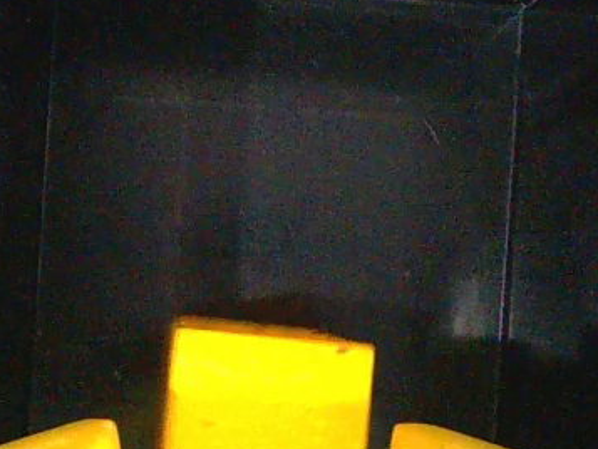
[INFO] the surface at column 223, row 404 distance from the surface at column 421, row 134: 7.0 centimeters.
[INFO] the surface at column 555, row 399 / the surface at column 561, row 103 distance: 5.4 centimeters.
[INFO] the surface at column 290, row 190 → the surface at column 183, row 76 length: 3.2 centimeters.
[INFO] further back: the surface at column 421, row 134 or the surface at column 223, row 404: The surface at column 421, row 134.
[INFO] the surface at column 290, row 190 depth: 13.6 centimeters.
